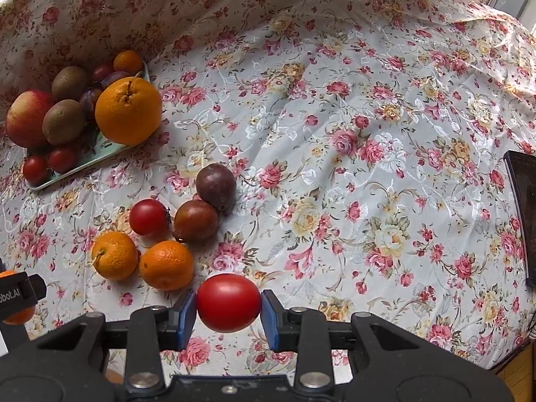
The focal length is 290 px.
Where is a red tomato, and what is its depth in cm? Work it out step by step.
Location: (228, 303)
Edges: (225, 272), (231, 332)
Size in the image = √((231 − 225)² + (332 − 272)²) = 60 px
Physical size ≈ 2.7 cm
Depth = focal length × physical size ÷ size in the image = 290 × 2.7 ÷ 60 = 13.1 cm
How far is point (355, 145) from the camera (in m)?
0.254
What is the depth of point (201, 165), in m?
0.270
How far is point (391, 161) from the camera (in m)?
0.246
